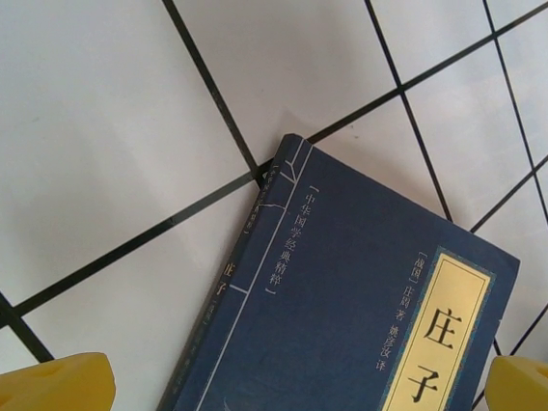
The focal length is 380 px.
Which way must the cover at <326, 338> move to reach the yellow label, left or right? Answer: Right.
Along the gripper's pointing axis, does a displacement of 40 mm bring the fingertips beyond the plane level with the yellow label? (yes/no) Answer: No.
